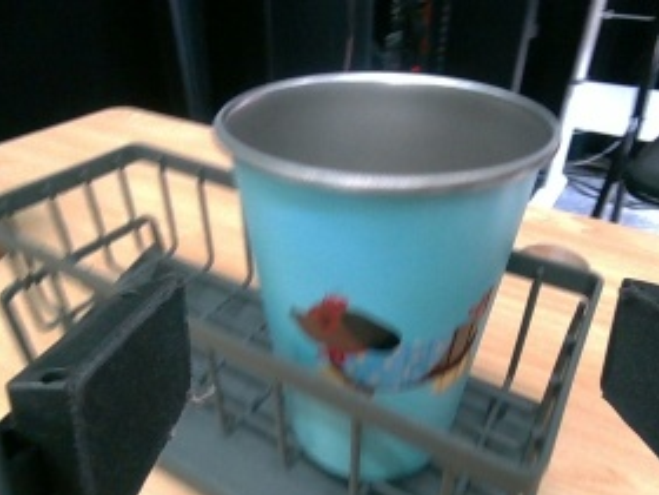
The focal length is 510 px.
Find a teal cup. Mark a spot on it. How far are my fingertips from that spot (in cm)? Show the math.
Where the fingertips would meet: at (385, 312), depth ≈ 11.2 cm
Teal cup: at (389, 161), depth ≈ 17.0 cm
Forward = object depth − fingertip depth = 17.0 − 11.2 = 5.8 cm
Right of the fingertips ≈ 0.6 cm
Down from the fingertips ≈ -4.7 cm
Distance = √(forward² + right² + down²) = √(5.8² + 0.6² + (-4.7)²) = 7.5 cm
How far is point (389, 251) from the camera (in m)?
0.114
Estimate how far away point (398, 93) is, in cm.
16.3
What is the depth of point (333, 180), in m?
0.102
